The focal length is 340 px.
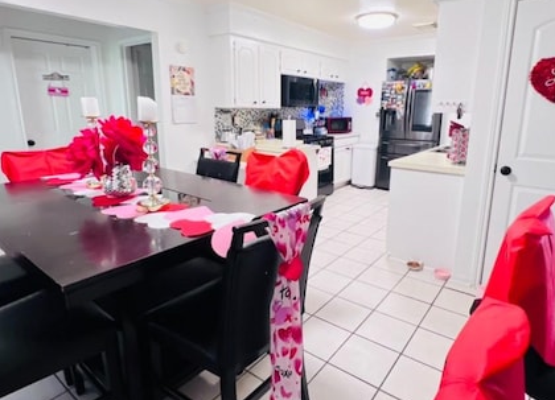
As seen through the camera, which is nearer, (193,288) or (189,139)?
(193,288)

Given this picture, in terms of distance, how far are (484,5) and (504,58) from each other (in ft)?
1.28

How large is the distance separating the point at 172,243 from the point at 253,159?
1127 millimetres

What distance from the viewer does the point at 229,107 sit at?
4.16 meters

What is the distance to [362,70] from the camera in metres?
5.71

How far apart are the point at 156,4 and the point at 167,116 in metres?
1.12

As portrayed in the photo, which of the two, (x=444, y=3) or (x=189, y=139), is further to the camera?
(x=189, y=139)

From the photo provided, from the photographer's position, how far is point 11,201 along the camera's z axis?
185 cm

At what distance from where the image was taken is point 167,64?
12.0 feet

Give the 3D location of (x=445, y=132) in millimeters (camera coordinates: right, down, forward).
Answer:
(2508, -1009, 4768)

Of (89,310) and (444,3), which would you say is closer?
(89,310)

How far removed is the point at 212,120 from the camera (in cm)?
424

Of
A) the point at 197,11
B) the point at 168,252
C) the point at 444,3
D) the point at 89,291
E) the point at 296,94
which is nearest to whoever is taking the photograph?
the point at 89,291

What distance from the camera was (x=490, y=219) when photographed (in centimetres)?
235

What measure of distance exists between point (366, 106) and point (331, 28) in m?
1.60

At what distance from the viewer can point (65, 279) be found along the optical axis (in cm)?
103

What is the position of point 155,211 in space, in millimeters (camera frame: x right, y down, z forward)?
(-562, 49, 1651)

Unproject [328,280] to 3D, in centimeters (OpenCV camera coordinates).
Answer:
(42, 63, 269)

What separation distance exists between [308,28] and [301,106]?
3.62ft

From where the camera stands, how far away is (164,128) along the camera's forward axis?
149 inches

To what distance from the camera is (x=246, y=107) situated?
170 inches

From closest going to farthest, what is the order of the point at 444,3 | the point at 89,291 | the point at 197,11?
the point at 89,291 → the point at 444,3 → the point at 197,11

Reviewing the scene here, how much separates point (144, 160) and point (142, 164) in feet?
0.08
